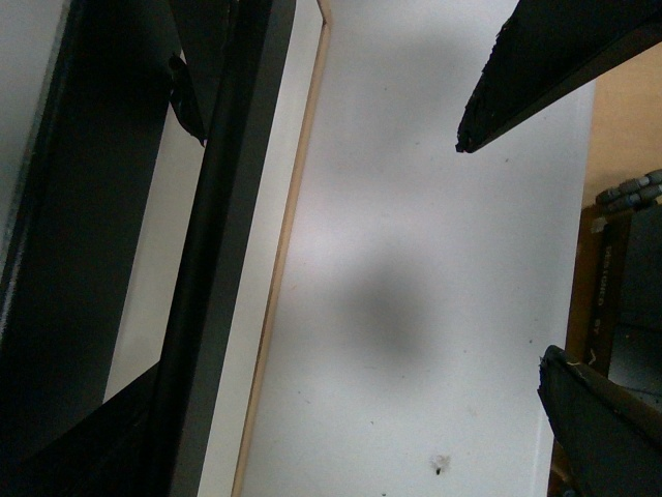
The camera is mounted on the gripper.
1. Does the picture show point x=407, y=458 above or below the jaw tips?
below
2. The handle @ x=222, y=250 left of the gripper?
yes
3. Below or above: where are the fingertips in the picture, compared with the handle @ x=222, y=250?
below
